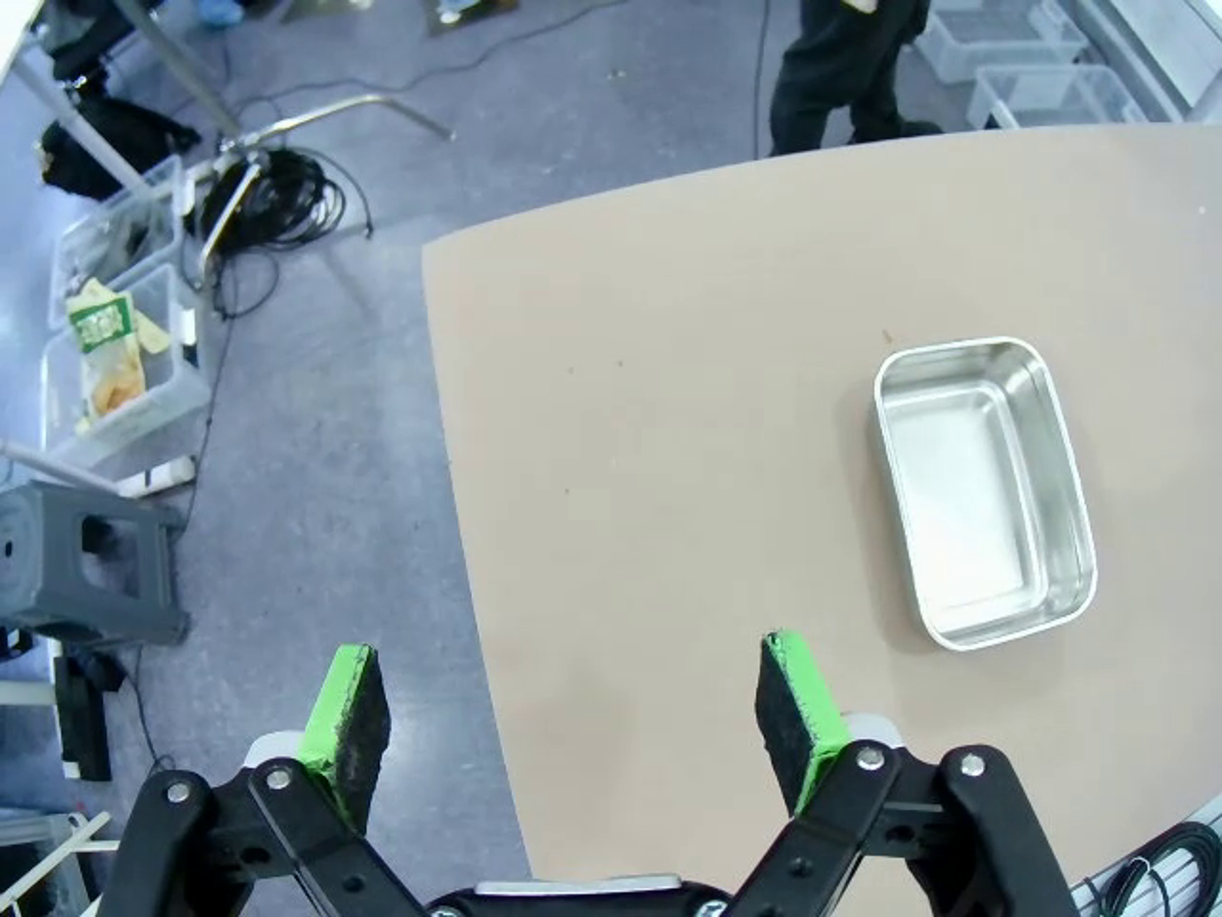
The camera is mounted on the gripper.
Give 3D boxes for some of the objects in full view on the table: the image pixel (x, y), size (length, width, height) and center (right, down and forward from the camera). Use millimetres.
1. silver metal tray: [978, 453], [194, 132, 43], [241, 21, 410] mm

